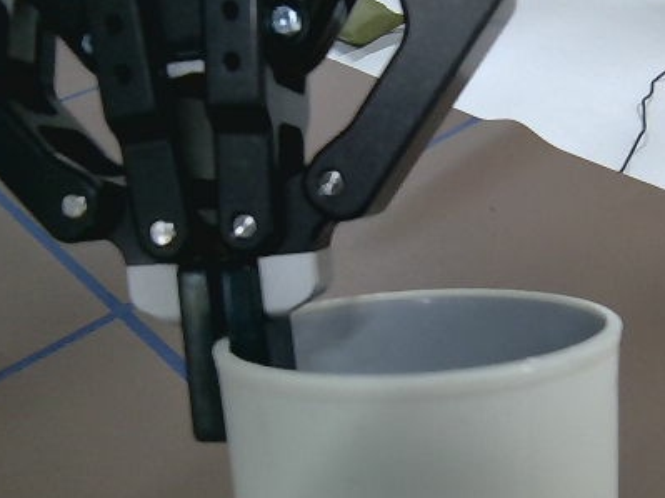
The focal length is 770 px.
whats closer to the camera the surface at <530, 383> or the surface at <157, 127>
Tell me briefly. The closer one is the surface at <530, 383>.
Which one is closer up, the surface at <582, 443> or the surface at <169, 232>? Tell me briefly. The surface at <582, 443>, by the look of it.
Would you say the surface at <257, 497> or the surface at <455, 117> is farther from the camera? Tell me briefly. the surface at <455, 117>
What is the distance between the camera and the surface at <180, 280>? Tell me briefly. It's 182 millimetres away.
